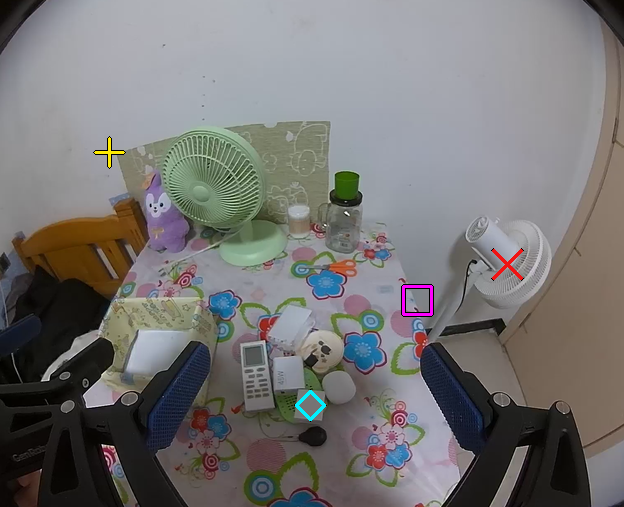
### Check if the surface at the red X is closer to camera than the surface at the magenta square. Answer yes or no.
Yes

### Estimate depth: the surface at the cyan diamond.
307 millimeters

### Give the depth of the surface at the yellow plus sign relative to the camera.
525 millimeters

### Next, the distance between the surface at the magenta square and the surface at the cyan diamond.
793 millimeters

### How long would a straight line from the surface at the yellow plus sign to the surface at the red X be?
1188 millimeters

